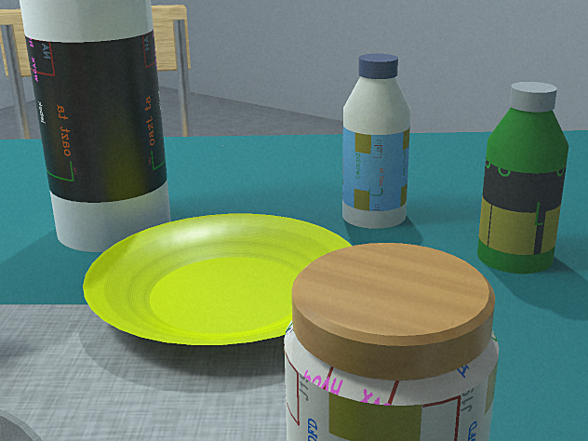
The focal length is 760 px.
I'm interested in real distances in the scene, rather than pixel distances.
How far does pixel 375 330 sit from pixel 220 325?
26.3 cm

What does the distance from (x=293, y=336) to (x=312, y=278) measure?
1.9cm

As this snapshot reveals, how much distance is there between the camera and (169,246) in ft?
1.788

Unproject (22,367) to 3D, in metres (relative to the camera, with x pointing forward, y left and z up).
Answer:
(0.434, 0.152, -0.083)

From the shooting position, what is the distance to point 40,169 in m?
0.738

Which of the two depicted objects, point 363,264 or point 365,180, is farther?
point 365,180

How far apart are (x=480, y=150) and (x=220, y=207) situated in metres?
0.291

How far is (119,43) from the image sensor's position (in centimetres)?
51.9

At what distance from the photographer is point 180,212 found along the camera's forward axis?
25.13 inches

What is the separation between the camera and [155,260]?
1.743 ft

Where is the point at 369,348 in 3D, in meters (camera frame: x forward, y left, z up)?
(0.209, -0.021, -0.035)

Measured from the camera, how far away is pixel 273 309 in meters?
0.479

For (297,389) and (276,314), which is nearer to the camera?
(297,389)

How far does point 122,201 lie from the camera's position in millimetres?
560

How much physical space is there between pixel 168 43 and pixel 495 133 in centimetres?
141.2

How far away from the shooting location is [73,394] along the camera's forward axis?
411 mm
